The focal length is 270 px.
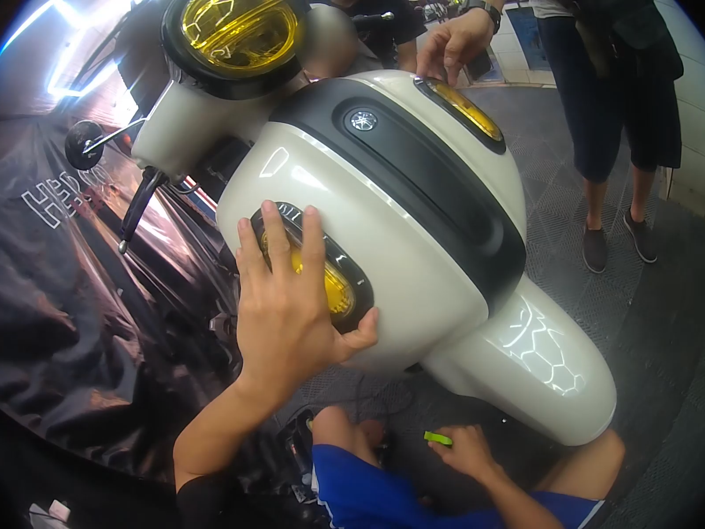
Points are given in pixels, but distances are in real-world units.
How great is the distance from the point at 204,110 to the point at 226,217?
138mm

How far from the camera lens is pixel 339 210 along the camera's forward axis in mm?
244

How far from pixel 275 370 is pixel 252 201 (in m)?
0.169

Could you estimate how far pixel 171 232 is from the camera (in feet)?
5.753

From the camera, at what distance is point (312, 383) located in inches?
45.82

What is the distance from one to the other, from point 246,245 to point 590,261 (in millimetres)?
1107

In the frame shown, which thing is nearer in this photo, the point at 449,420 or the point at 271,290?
the point at 271,290

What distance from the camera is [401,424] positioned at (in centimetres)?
82.1

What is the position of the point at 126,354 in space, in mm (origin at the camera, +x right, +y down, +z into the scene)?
(-707, 272, 587)

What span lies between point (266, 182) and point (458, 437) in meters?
0.472

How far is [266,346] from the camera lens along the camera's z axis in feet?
0.699

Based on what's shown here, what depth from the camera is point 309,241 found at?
222 millimetres

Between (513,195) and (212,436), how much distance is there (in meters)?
0.444

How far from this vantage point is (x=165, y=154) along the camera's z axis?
0.274 metres

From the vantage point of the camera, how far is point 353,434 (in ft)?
1.836

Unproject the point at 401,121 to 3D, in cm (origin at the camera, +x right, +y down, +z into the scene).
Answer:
(4.9, -14.5, 24.5)

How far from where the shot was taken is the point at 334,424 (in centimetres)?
57.5

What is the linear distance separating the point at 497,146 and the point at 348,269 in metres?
0.253

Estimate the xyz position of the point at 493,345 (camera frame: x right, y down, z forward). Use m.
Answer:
(0.188, 0.108, 0.317)
